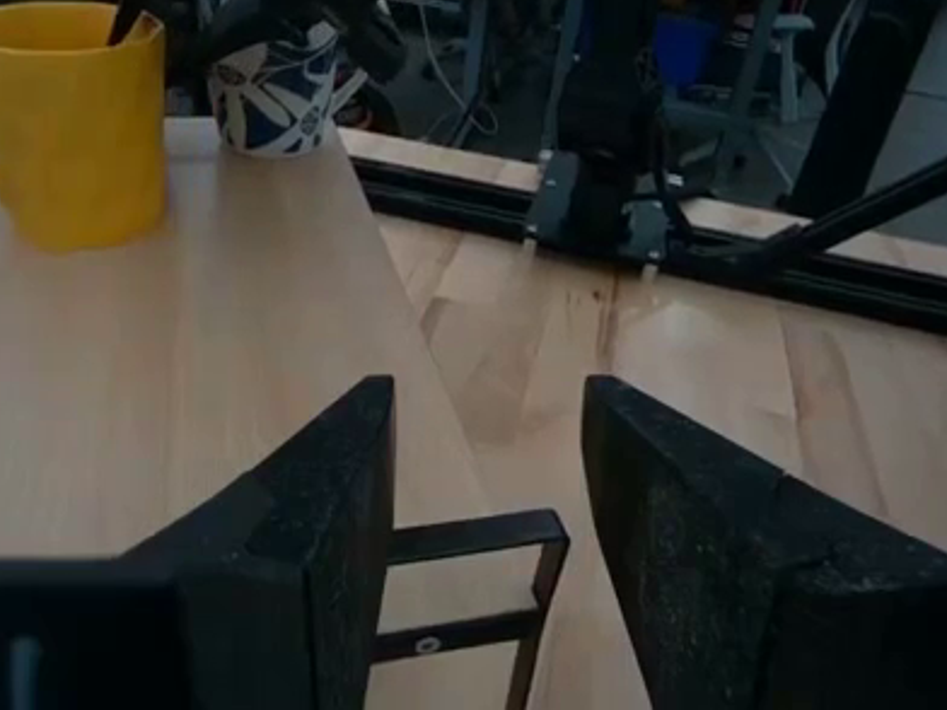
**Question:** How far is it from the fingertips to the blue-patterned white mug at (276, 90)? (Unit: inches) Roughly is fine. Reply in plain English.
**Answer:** The blue-patterned white mug at (276, 90) is located 15 inches from the end effector's fingertips.

